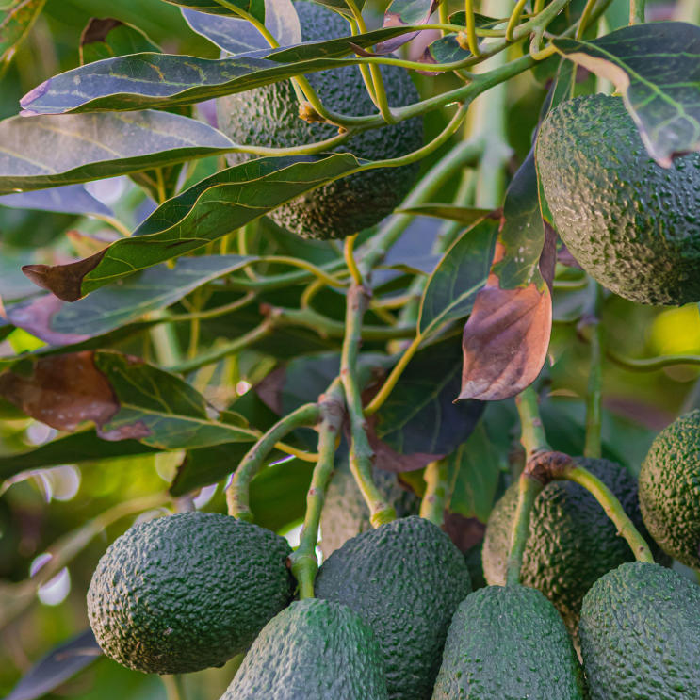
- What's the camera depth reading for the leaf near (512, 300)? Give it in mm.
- 634 millimetres
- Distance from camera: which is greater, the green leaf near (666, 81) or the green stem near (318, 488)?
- the green stem
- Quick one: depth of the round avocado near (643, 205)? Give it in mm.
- 559 millimetres
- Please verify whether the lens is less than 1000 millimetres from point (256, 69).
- yes
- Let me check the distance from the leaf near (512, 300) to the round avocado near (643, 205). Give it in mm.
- 89 millimetres
